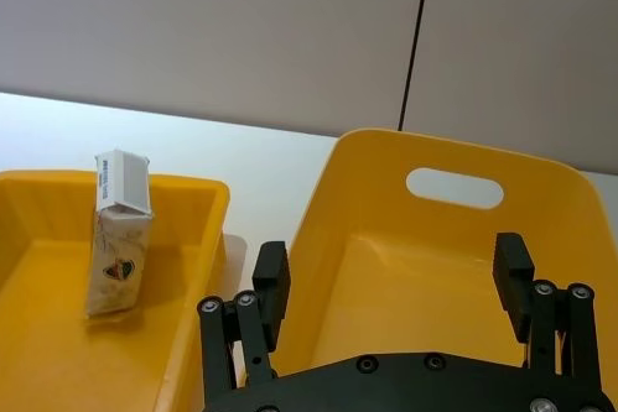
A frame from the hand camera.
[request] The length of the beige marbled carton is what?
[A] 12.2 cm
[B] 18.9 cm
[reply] [A] 12.2 cm
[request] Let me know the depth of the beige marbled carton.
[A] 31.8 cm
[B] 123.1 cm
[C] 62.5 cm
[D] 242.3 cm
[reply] [A] 31.8 cm
